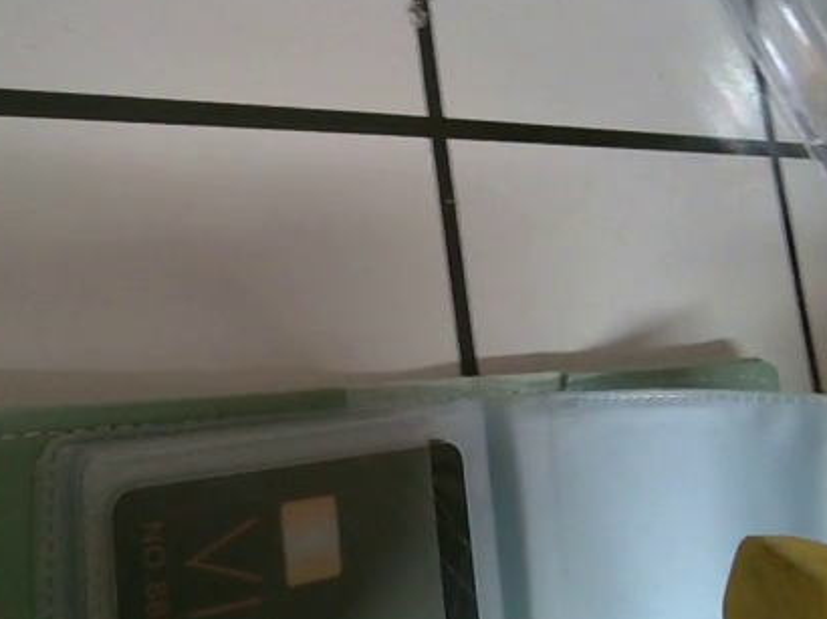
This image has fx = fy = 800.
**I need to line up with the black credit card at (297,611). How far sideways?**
0.005 m left

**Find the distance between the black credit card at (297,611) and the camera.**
0.103 m

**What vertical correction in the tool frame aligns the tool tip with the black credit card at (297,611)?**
0.012 m down

